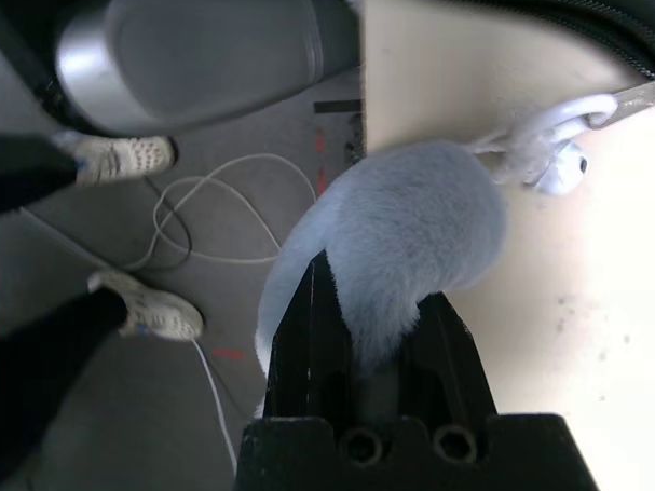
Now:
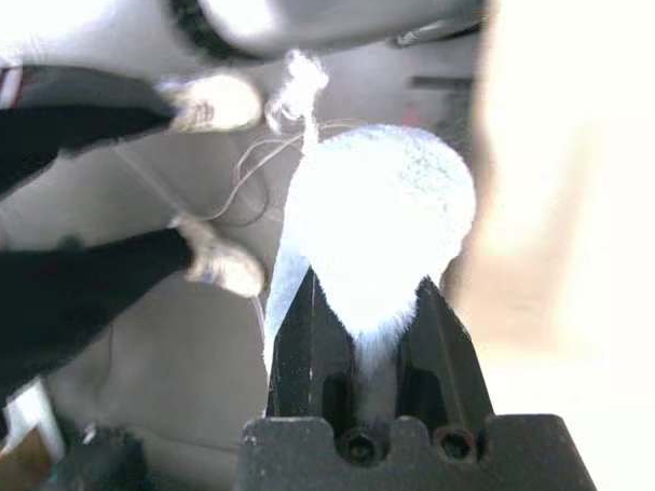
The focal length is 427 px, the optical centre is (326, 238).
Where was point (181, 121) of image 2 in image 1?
[88, 173]
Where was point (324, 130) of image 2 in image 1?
[239, 163]
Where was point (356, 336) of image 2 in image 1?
moved
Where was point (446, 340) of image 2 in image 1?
on the gripper
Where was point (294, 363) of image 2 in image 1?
on the gripper
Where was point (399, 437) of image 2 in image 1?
on the gripper
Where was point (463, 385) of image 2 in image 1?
on the gripper
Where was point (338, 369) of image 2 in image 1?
on the gripper
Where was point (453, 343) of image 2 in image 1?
on the gripper
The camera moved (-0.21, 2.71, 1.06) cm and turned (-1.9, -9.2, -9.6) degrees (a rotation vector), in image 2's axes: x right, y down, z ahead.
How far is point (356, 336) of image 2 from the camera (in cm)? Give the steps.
Match in image 1: it moved, so can't triangulate
Depth by eye ≈ 10.0 cm
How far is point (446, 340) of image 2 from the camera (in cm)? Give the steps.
Match in image 1: it moves with the camera, so can't triangulate
Depth by eye ≈ 9.4 cm
